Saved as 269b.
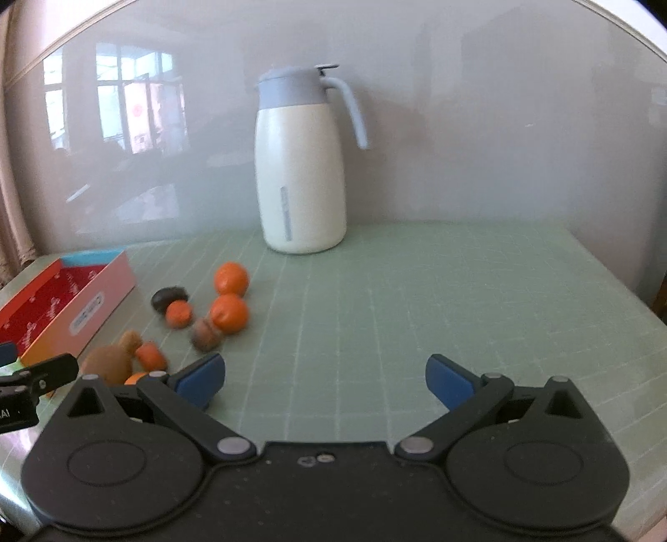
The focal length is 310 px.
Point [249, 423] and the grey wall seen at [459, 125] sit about 0.536 meters from each other.
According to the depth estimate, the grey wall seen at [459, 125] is 0.458 meters from the camera.
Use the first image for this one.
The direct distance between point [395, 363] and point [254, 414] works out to 0.127 meters.
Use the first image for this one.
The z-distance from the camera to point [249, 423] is 0.218 meters.
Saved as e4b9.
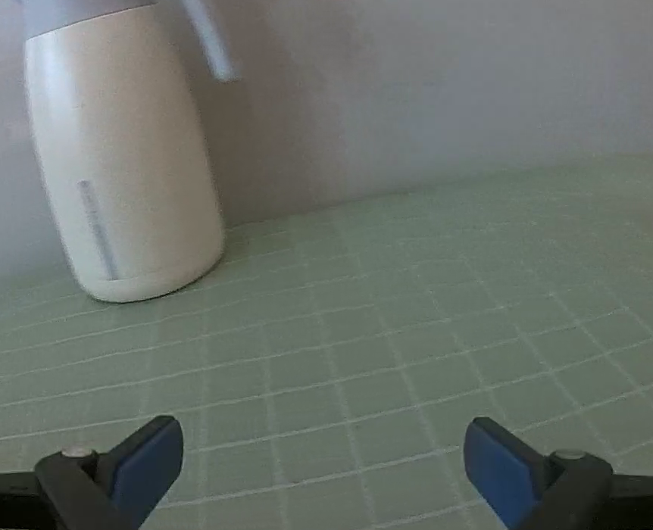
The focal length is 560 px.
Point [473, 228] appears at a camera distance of 0.447 meters.
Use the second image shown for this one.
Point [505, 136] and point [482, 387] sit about 0.327 meters from each other.
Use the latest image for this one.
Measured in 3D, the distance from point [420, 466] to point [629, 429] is 0.104 meters.
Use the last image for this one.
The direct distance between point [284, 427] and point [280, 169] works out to 0.295 meters.
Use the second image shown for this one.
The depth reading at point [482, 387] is 0.284 meters.
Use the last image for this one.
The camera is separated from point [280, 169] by 0.520 meters.
